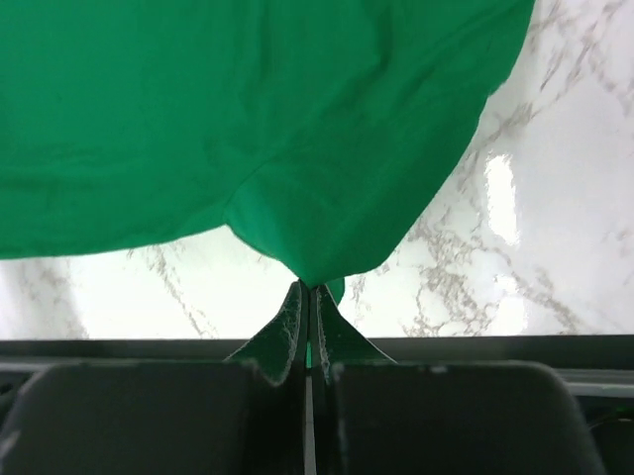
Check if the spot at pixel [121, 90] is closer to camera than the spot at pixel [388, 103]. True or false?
False

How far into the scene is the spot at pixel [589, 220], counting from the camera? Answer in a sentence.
The camera is 25.9 cm from the spot at pixel [589, 220].

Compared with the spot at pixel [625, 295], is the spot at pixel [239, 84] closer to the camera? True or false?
False

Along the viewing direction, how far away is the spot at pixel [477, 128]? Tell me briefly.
Approximately 26.8 cm.

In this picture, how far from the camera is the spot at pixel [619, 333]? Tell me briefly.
Estimated at 27.0 cm.

